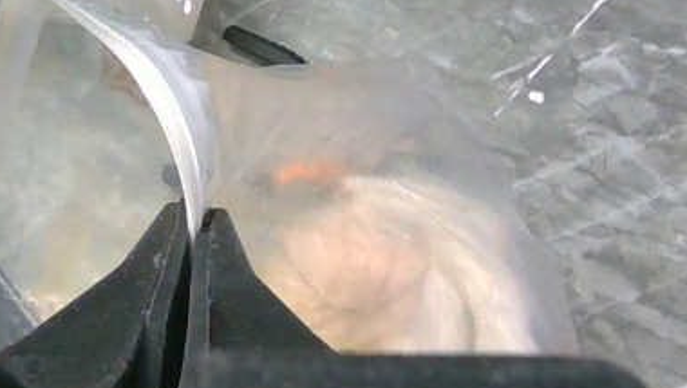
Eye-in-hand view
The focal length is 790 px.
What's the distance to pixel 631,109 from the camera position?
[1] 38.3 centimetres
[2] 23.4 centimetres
[1] 38.3 centimetres
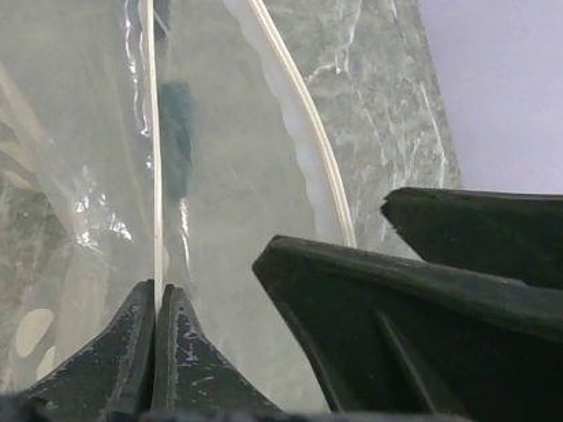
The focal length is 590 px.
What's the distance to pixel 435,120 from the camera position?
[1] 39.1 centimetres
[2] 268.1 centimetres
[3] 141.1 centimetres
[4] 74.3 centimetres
[4] 74.3 centimetres
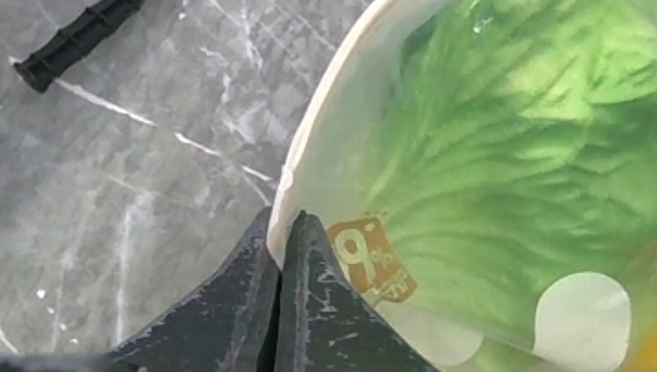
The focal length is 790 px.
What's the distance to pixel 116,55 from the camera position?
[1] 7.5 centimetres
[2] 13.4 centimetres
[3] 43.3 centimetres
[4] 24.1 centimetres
[3] 43.3 centimetres
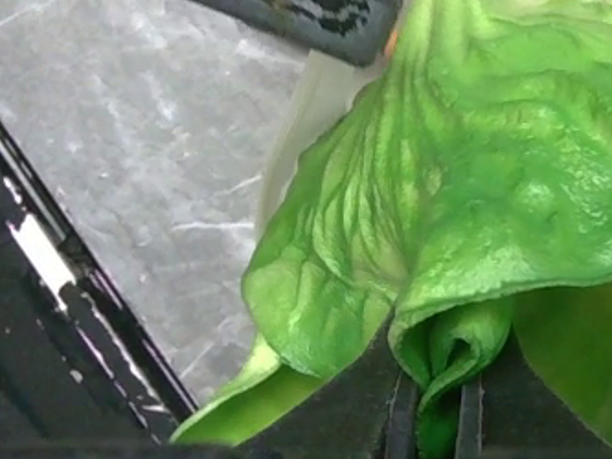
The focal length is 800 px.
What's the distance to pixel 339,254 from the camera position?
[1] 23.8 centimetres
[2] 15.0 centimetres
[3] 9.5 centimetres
[2] 15.0 centimetres
